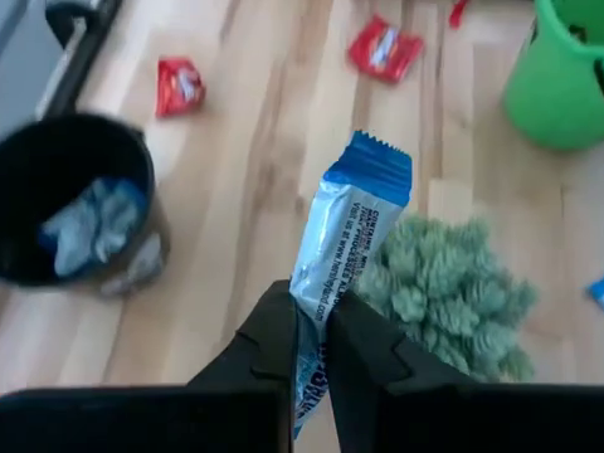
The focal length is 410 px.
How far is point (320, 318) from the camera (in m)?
0.089
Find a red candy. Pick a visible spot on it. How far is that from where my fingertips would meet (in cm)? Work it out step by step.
Where the fingertips would meet: pixel (309, 301), depth ≈ 11.0 cm
Red candy: pixel (384, 49), depth ≈ 47.5 cm
Forward = object depth − fingertip depth = 47.5 − 11.0 = 36.5 cm
Right of the fingertips ≈ 12.2 cm
Down from the fingertips ≈ -23.1 cm
Straight-line distance = √(forward² + right² + down²) = √(36.5² + 12.2² + (-23.1)²) = 44.9 cm
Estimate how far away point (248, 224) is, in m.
0.407
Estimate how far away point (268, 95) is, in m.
0.467
